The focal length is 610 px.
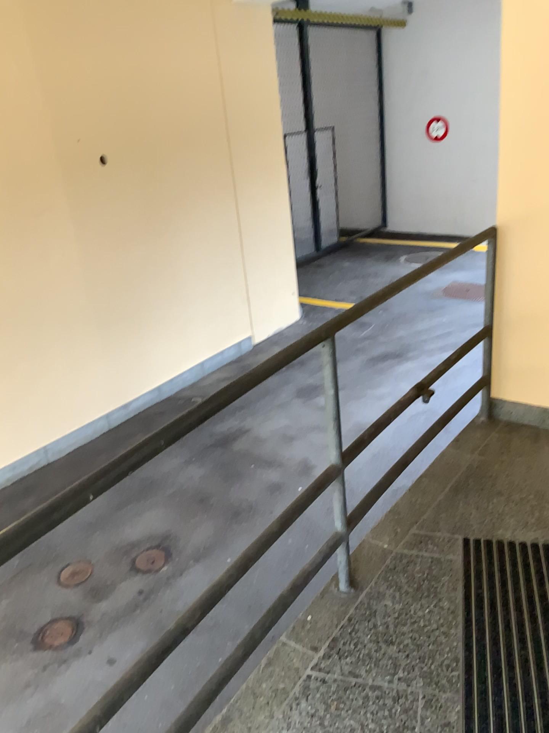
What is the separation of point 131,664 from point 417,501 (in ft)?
4.12

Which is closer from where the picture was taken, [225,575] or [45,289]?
[225,575]

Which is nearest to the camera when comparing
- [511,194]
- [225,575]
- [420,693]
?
[225,575]

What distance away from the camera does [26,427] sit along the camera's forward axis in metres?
4.65

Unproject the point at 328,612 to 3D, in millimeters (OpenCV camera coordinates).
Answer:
(176, 804, 1929)

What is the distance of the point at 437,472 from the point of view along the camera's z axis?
8.53 ft

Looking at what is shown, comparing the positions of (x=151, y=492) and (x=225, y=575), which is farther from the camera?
(x=151, y=492)

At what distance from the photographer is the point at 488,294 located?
113 inches

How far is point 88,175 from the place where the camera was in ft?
15.6

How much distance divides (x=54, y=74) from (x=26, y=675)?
3885 mm

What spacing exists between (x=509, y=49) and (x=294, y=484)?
2.84 metres

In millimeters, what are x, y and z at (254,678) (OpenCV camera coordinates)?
(-54, 918, 1749)

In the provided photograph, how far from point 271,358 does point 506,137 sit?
1733 millimetres

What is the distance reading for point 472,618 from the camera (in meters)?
1.85

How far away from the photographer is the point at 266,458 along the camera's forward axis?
4.54 meters

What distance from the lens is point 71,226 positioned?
4719mm

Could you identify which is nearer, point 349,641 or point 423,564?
point 349,641

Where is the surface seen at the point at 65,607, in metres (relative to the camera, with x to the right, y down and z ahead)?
(-1.14, 1.37, 3.35)

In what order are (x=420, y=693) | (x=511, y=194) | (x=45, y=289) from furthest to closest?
(x=45, y=289) → (x=511, y=194) → (x=420, y=693)

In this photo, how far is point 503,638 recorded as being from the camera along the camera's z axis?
5.83ft

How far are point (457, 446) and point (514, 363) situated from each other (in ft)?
1.57

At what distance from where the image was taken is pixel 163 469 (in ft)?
14.5

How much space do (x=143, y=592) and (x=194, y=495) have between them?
0.83m
